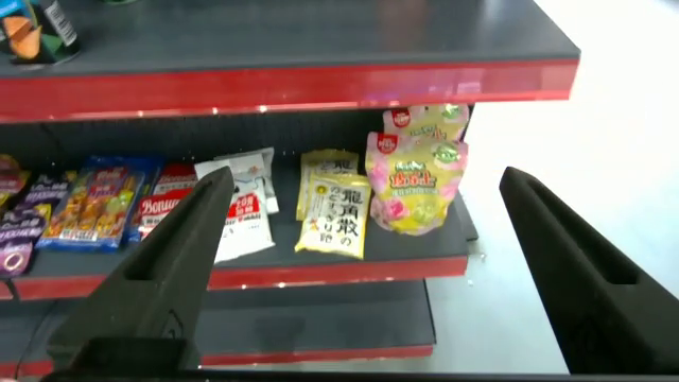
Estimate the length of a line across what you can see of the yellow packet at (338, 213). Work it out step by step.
Physical size ≈ 11.8 cm
Endpoints: (308, 210), (366, 217)
Size in the image = √((366 - 308)² + (217 - 210)²) = 58 px
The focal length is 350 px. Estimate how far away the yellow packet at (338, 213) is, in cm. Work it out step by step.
Distance from the camera = focal length × physical size / size in the image = 350 × 11.8 / 58 = 71.2 cm
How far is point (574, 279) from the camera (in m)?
0.086
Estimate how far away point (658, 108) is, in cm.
162.5
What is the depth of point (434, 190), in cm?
62.9
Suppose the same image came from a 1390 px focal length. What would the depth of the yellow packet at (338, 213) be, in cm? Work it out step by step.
Distance from the camera = focal length × physical size / size in the image = 1390 × 11.8 / 58 = 282.8 cm
